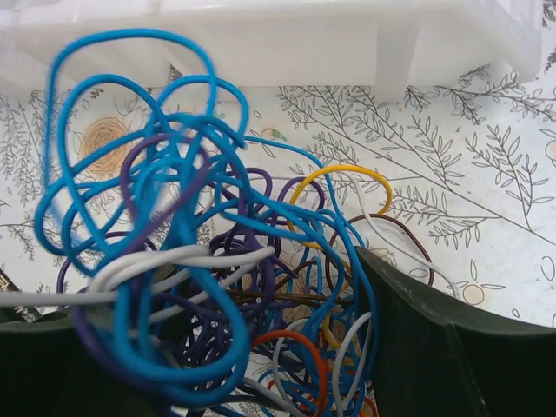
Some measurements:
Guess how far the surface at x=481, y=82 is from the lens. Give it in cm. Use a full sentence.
In camera coordinates, the surface at x=481, y=82 has a depth of 17 centimetres.
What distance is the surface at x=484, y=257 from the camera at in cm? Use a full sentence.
The depth of the surface at x=484, y=257 is 16 centimetres.
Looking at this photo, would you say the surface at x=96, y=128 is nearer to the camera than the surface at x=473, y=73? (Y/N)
N
